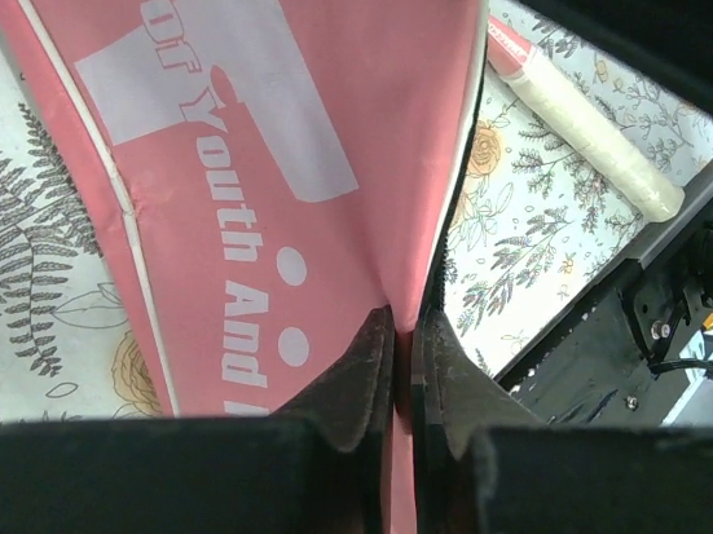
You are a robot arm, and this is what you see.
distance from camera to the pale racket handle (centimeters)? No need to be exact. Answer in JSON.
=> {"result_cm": 31}
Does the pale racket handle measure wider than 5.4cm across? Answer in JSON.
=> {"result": false}
